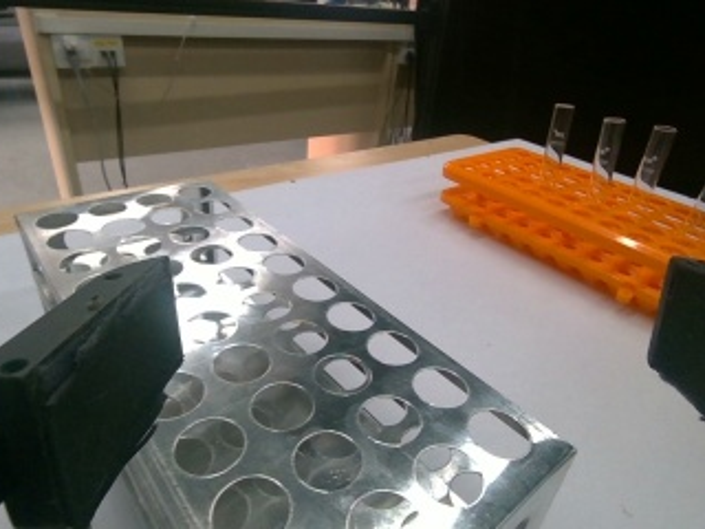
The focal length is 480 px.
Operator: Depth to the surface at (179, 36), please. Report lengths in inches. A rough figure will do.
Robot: approx. 56 inches
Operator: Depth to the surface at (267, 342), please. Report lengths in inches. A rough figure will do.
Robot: approx. 7 inches
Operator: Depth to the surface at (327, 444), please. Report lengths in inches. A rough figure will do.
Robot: approx. 5 inches
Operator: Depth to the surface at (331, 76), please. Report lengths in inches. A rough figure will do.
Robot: approx. 70 inches
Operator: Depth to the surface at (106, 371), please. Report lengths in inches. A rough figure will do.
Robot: approx. 3 inches
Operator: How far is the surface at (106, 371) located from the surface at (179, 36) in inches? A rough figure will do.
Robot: approx. 63 inches
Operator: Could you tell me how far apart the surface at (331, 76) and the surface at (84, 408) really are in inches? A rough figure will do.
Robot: approx. 74 inches
